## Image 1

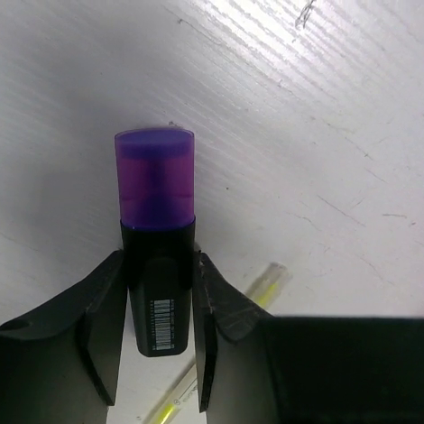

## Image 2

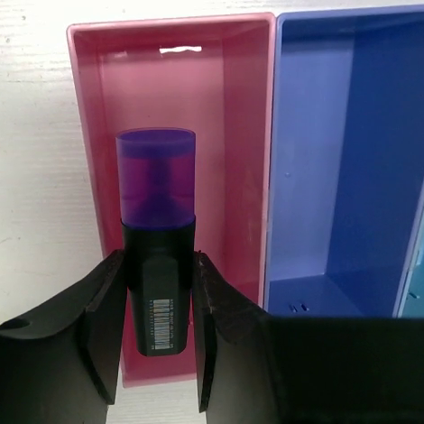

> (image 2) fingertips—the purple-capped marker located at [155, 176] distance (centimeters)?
5 cm
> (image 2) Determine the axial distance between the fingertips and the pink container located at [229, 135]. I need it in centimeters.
8 cm
